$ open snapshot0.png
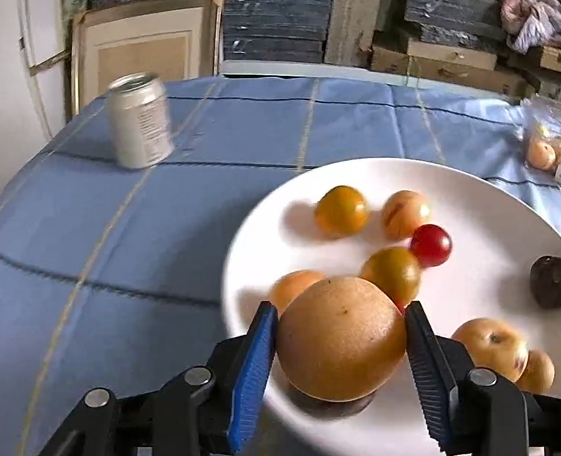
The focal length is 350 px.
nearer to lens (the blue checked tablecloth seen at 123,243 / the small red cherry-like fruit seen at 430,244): small red cherry-like fruit
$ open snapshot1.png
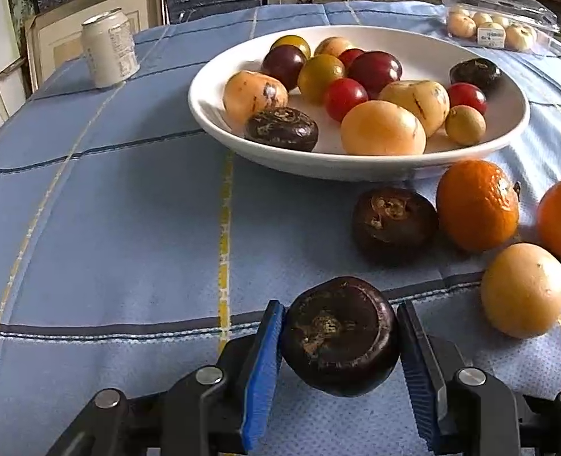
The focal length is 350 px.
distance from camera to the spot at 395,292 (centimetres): 15.2
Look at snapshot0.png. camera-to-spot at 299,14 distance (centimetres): 107.8
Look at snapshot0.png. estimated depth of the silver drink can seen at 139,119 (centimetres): 31.0
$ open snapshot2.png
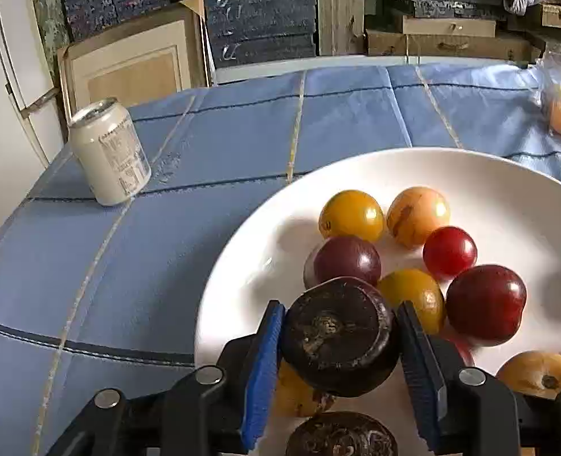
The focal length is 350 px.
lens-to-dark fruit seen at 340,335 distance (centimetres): 10.3
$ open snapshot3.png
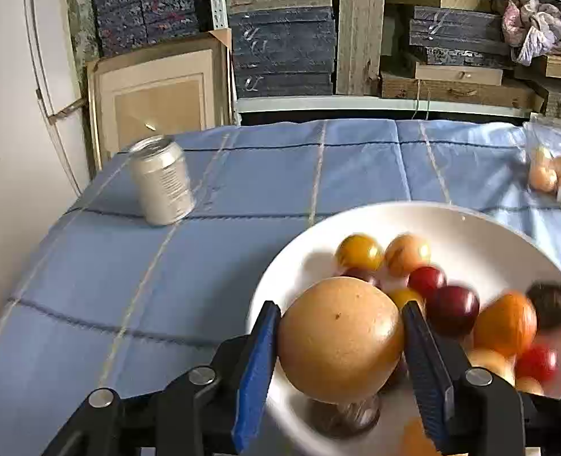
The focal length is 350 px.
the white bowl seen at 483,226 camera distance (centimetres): 28.5
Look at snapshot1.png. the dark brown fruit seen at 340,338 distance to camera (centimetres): 10.3
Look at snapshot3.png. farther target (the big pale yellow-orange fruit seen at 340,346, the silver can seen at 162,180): silver can
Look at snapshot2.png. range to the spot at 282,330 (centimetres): 11.0
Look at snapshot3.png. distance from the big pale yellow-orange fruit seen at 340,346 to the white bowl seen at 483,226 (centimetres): 25.5
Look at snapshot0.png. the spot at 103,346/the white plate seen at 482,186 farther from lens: white plate seen at 482,186
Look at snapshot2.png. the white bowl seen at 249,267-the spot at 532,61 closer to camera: white bowl seen at 249,267
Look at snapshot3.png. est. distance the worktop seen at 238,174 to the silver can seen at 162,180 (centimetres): 12.6
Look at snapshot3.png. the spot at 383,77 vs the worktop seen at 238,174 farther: spot at 383,77
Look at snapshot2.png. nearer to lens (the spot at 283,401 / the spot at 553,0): spot at 283,401
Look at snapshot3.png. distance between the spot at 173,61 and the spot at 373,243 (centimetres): 117.2
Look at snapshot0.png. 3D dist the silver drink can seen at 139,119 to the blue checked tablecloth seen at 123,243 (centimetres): 12.1
